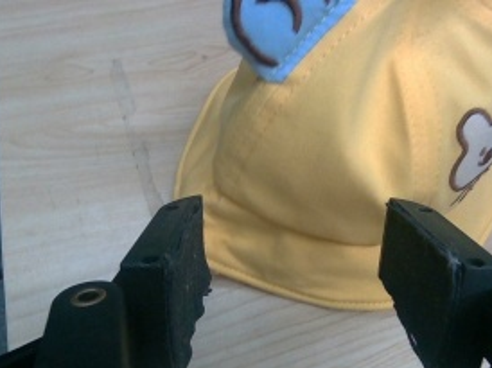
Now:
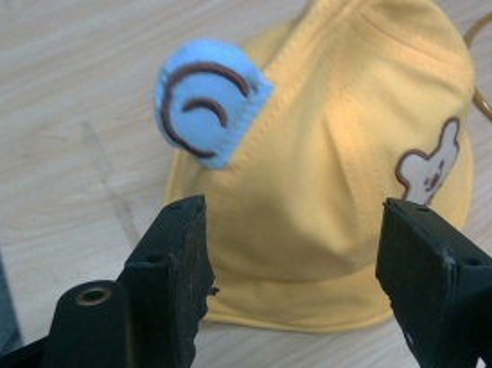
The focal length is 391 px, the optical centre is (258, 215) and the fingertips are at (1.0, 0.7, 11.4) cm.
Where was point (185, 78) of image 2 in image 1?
out of view
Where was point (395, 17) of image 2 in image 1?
out of view
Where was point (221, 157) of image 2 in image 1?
[283, 69]
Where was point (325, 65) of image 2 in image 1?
[405, 2]
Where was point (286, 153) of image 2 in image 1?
[354, 75]
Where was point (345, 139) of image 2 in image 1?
[413, 82]
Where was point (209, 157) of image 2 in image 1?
[270, 65]
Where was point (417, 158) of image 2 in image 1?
[482, 120]
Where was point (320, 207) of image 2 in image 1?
[373, 149]
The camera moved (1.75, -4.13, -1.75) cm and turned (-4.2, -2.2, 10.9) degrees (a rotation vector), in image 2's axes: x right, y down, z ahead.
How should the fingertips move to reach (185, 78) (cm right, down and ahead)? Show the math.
In image 1: out of view, so can't triangulate
Depth ≈ 13.5 cm
Right of the camera = (x - centre x) * depth / focal length = (185 - 258) * 13.5 / 391 = -2.5 cm
Down from the camera = (y - centre y) * depth / focal length = (78 - 215) * 13.5 / 391 = -4.7 cm
Offset = (right, down, depth) - fingertips = (-2.5, -4.7, 13.5) - (1.0, 0.7, 11.4) = (-3.5, -5.4, 2.1) cm
If I closed now, would that point be between the fingertips? no
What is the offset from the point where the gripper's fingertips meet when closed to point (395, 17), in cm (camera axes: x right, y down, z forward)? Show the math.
In image 1: out of view, so can't triangulate
Depth ≈ 16.5 cm
Right of the camera = (x - centre x) * depth / focal length = (395 - 258) * 16.5 / 391 = 5.8 cm
Down from the camera = (y - centre y) * depth / focal length = (17 - 215) * 16.5 / 391 = -8.4 cm
Offset = (right, down, depth) - fingertips = (5.8, -8.4, 16.5) - (1.0, 0.7, 11.4) = (4.8, -9.1, 5.1) cm
If I closed now, would that point be between the fingertips? no
